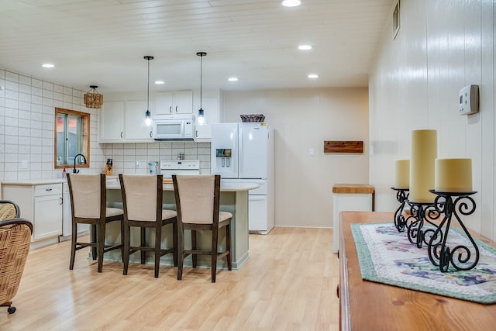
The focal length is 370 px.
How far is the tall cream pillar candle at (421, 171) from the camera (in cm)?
125.4
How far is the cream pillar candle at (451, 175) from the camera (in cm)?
99.0
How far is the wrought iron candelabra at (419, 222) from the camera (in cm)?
125.2
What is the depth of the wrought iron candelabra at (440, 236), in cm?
97.4
